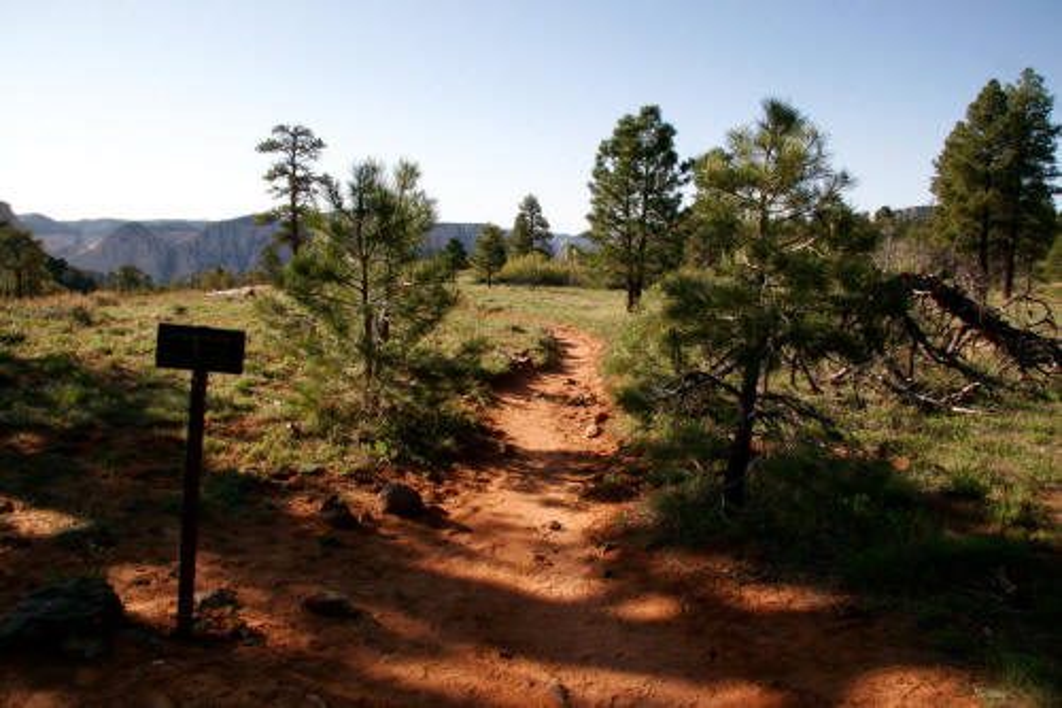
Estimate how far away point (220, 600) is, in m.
4.52
